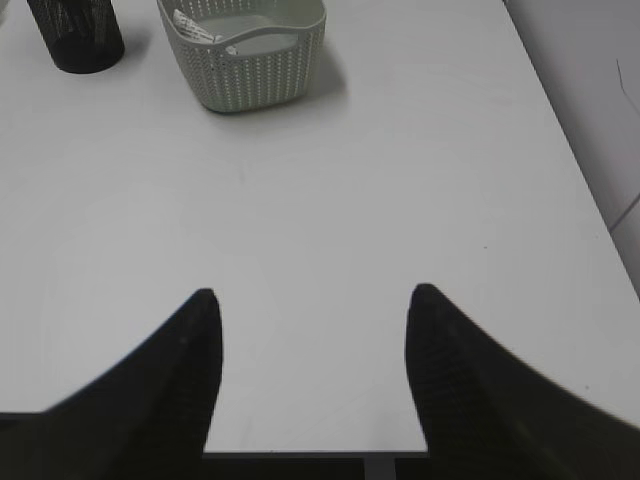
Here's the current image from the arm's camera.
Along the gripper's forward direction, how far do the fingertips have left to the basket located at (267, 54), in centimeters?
36.5 centimeters.
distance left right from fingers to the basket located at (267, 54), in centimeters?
3.8 centimeters left.
